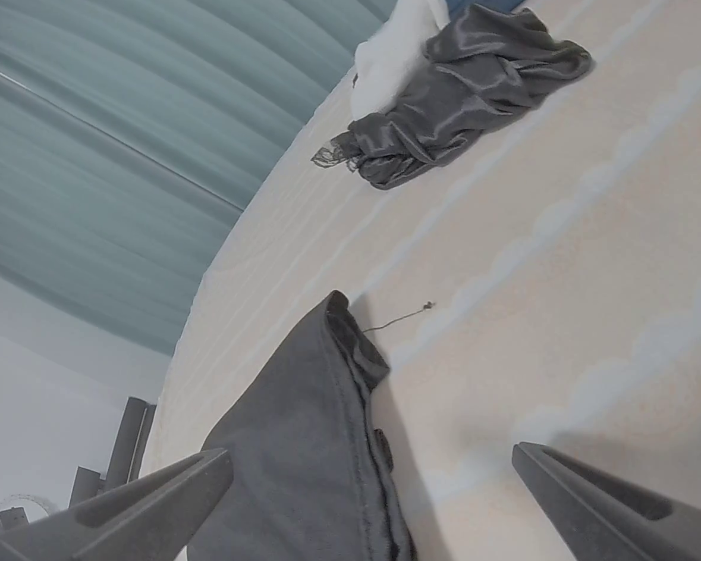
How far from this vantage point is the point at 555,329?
0.363 feet

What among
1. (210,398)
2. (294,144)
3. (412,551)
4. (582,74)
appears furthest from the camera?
(294,144)

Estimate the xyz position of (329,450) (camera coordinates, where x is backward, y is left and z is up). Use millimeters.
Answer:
(-164, 13, -98)

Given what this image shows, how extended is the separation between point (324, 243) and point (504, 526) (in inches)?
12.28

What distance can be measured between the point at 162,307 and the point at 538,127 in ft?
8.081

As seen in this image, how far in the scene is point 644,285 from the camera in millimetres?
87

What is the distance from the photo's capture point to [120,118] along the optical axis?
1273 mm

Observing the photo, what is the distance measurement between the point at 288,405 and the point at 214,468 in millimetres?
137

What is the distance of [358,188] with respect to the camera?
35.0cm

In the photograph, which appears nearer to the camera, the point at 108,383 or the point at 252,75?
the point at 252,75

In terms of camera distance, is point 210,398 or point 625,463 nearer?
point 625,463

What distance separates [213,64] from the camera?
1206 mm

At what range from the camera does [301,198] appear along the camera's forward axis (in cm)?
55.0

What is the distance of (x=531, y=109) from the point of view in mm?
177

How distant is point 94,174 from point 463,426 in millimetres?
2091

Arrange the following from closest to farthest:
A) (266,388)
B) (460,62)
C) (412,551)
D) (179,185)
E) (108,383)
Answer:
(412,551)
(460,62)
(266,388)
(179,185)
(108,383)

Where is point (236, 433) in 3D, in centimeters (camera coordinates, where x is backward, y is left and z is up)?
(-24.3, 10.1, -13.3)

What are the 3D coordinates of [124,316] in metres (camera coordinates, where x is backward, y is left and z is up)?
(-2.089, 1.764, -0.260)

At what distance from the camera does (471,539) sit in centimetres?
9.2

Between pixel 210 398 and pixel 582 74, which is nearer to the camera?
pixel 582 74

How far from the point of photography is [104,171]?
142.0 centimetres

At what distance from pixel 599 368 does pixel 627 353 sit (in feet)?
0.038

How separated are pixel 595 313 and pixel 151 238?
2.127 meters
